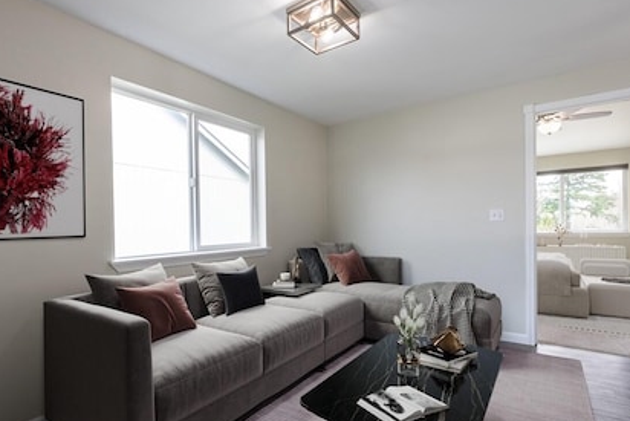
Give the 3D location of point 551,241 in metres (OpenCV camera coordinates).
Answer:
(4.39, 0.61, 7.25)

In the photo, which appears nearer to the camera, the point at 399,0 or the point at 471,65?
the point at 399,0

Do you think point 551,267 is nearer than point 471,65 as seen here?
No

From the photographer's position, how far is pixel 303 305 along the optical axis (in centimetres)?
295

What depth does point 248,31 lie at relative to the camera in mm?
2557

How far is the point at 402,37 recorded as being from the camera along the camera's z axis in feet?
9.08

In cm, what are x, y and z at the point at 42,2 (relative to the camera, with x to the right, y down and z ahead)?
(-163, -123, 211)

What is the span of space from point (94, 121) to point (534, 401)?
3.43 metres

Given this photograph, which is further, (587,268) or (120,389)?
(587,268)

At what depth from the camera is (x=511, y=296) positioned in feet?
12.2

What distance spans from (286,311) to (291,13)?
6.58 ft

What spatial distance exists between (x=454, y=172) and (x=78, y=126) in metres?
3.53

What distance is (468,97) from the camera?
4067mm

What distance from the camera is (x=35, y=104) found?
2052 mm

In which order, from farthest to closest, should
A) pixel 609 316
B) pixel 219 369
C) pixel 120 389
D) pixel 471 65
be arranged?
pixel 609 316, pixel 471 65, pixel 219 369, pixel 120 389

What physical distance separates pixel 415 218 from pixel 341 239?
1.00 m

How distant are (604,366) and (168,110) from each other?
4.15 metres

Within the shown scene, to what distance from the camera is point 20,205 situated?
195cm

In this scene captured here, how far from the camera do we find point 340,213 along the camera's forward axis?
16.0 feet

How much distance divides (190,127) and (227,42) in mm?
883

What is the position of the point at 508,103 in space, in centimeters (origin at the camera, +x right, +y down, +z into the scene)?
(188, -104, 384)

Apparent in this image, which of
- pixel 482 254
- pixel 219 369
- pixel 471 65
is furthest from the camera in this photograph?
pixel 482 254

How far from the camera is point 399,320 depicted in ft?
6.26
